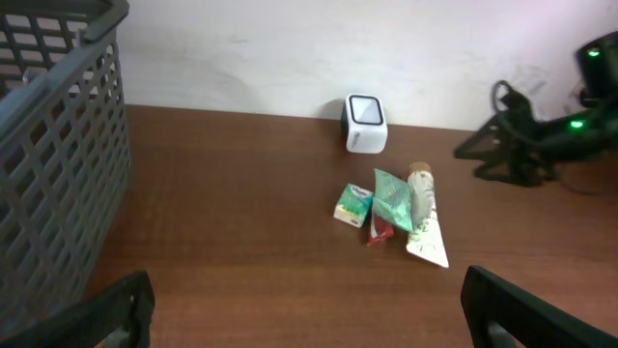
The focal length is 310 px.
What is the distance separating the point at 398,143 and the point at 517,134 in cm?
38.8

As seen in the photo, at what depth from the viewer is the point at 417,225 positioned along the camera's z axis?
20.37 inches

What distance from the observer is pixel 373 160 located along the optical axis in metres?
0.702

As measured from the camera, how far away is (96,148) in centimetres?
36.4

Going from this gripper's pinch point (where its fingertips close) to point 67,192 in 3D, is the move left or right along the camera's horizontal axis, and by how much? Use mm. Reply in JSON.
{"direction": "left", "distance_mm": 237}

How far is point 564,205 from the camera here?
2.256 feet

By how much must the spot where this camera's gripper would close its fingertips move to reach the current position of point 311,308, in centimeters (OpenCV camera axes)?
(0.4, 14.8, 32.9)

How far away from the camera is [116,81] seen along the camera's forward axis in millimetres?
428

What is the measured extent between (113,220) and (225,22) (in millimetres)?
431

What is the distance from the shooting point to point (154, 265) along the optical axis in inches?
17.20

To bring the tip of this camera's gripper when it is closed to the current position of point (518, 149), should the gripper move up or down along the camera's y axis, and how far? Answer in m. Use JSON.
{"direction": "up", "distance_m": 0.065}

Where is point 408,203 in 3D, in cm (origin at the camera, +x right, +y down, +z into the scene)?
(16.4, 4.7, 51.7)

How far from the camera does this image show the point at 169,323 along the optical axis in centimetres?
38.3

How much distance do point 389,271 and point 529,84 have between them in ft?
2.171

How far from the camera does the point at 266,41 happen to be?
666 mm

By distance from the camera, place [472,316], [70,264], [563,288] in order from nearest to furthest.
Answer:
[472,316] → [70,264] → [563,288]

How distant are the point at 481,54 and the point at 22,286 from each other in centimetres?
88.1

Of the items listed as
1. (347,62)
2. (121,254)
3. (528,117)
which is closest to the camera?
(528,117)

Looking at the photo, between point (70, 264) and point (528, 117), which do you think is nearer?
point (70, 264)

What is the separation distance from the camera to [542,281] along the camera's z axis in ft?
1.701

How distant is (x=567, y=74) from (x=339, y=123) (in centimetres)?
59.5

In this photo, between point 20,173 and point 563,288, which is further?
point 563,288

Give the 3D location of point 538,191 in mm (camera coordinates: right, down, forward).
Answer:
(525, 39, 711)

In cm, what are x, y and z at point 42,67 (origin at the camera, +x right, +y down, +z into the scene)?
(-41.2, -16.6, 47.9)

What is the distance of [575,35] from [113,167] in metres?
0.990

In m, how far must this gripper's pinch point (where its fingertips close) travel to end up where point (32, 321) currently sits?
0.317
